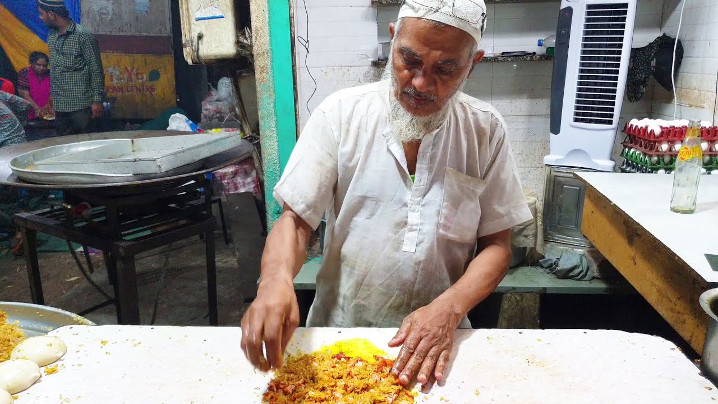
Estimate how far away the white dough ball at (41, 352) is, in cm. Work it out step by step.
Edges: (18, 344), (63, 355)
True size ≈ 13.6 cm
Size in the image = √((63 - 18)² + (355 - 344)²) = 46 px
Focal length ≈ 480 px
Depth = focal length × true size / size in the image = 480 × 13.6 / 46 = 141.9 cm
